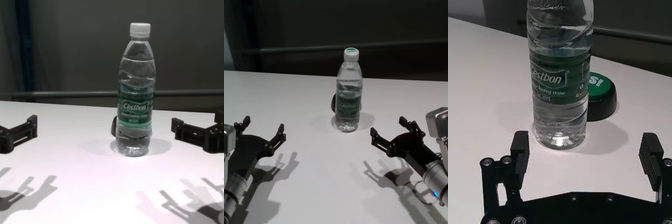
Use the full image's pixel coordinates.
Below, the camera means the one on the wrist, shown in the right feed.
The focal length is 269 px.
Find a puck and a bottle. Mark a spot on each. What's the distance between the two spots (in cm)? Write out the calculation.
Puck: at (601, 93), depth ≈ 35.3 cm
Bottle: at (560, 56), depth ≈ 24.1 cm
Difference across the image ≈ 5.9 cm
Depth difference = 35.3 - 24.1 = 11.2 cm
Total distance = √(difference across the image² + depth difference²) = √(5.9² + 11.2²) = 12.7 cm
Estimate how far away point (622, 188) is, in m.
0.274
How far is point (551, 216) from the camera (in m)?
0.104
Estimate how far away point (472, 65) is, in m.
0.486
